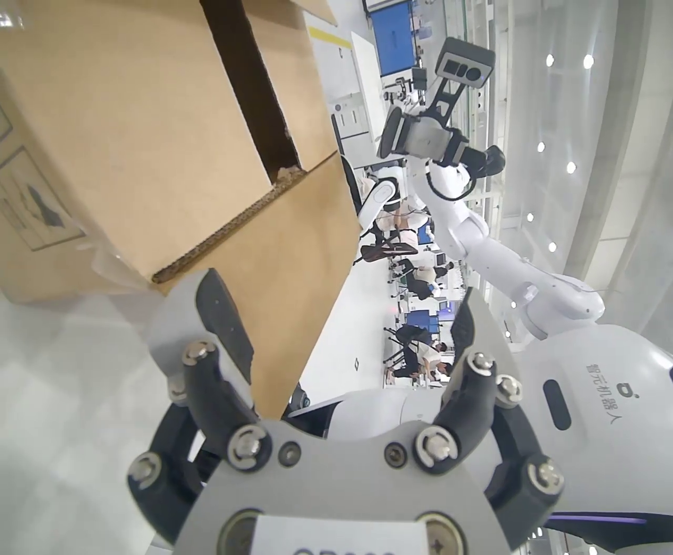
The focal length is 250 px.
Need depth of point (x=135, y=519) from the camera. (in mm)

208

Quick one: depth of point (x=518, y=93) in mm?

4851

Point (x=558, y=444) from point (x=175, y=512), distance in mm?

422

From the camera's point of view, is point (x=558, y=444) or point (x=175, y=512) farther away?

point (x=558, y=444)

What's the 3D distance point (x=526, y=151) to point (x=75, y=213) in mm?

7306

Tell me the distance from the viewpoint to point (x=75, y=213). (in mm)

78

